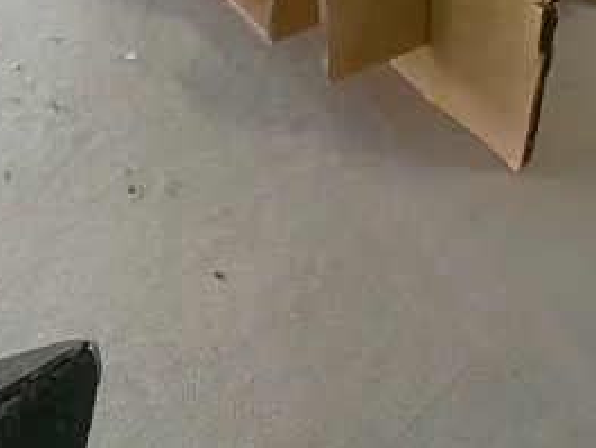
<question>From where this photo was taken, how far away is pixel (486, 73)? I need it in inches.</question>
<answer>5.8</answer>
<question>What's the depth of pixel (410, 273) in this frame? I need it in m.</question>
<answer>0.133</answer>
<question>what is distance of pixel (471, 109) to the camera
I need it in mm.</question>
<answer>155</answer>
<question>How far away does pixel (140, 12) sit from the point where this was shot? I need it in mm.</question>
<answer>186</answer>
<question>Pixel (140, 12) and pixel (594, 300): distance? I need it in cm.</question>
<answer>11.0</answer>
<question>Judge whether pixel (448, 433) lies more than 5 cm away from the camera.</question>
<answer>Yep.</answer>
